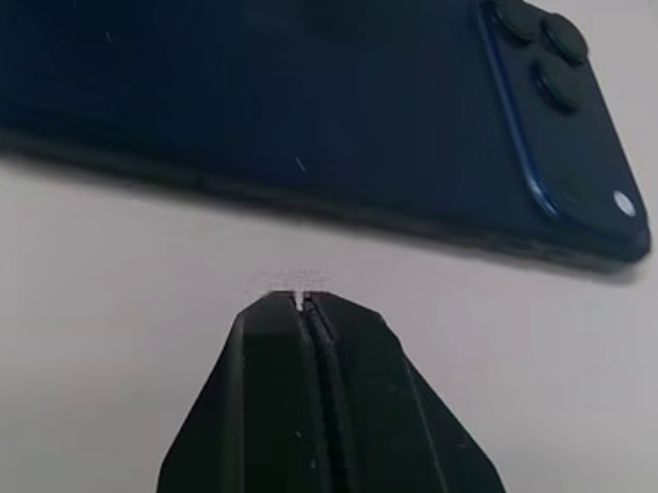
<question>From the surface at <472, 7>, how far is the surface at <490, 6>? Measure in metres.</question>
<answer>Estimated: 0.007 m.</answer>
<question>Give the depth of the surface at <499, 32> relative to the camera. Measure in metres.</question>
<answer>About 0.192 m.</answer>
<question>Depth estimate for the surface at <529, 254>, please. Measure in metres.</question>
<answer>I'd estimate 0.169 m.</answer>
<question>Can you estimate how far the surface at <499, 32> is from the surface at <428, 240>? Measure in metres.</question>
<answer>0.070 m</answer>
